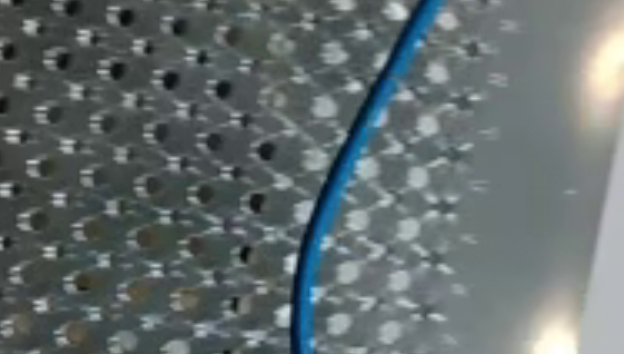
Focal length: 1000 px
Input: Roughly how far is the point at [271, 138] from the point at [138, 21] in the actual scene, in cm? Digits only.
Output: 6.5
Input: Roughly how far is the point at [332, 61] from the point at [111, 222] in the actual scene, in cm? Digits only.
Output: 10.2
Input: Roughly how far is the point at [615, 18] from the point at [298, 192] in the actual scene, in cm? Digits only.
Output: 13.7
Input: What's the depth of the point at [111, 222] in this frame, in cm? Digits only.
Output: 37.9
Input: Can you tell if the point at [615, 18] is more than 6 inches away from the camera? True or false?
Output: true
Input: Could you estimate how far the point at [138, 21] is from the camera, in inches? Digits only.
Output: 15.1
